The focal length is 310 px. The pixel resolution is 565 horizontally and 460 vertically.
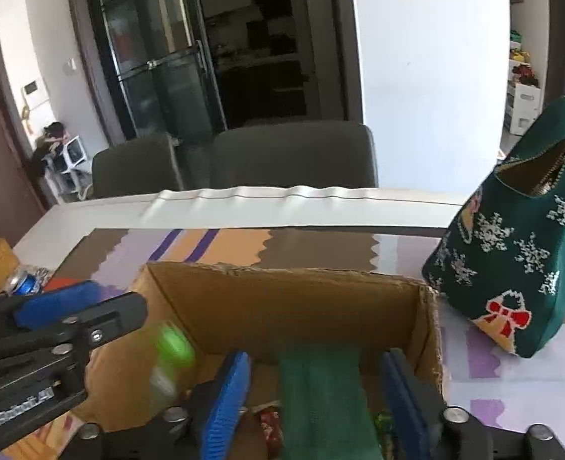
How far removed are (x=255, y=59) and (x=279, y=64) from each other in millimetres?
318

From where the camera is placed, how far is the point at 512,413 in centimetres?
20.1

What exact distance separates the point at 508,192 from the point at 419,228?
0.263 metres

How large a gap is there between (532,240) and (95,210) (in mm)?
955

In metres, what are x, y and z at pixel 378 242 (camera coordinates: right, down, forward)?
(0.143, 0.017, 0.446)

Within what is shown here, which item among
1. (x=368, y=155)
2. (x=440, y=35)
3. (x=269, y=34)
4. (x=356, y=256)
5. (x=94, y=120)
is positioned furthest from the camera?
(x=269, y=34)

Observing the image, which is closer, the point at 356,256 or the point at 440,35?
the point at 356,256

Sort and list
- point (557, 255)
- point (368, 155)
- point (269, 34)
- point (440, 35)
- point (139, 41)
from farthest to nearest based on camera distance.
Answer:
point (269, 34) → point (139, 41) → point (440, 35) → point (368, 155) → point (557, 255)

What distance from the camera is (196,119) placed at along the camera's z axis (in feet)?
5.248

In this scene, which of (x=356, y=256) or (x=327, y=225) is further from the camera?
(x=327, y=225)

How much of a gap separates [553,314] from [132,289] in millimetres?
385

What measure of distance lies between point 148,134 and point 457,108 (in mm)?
1700

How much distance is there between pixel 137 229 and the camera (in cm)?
62.3

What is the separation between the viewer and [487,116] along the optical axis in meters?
1.001

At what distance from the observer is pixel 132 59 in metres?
1.452

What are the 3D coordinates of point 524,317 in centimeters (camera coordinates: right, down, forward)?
(22.8, 7.5, 21.7)

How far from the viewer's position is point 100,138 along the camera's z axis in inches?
67.72

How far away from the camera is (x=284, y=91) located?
3.136 m

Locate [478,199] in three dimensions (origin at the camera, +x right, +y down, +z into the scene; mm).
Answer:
(173, -33, 236)

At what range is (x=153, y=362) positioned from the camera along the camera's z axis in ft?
0.810

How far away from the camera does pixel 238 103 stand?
3.361 meters

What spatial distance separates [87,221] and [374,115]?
43.29 inches

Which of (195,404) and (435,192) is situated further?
(435,192)
